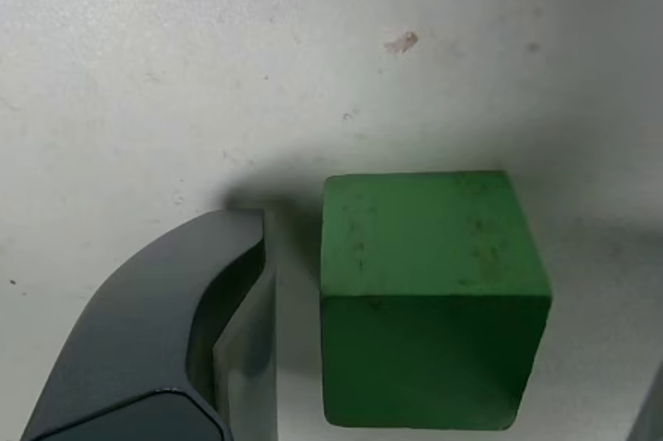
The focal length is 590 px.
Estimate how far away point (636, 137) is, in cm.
11.7
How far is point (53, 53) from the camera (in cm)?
11.8
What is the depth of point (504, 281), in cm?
9.7
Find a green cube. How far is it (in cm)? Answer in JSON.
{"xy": [422, 297], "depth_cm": 9.7}
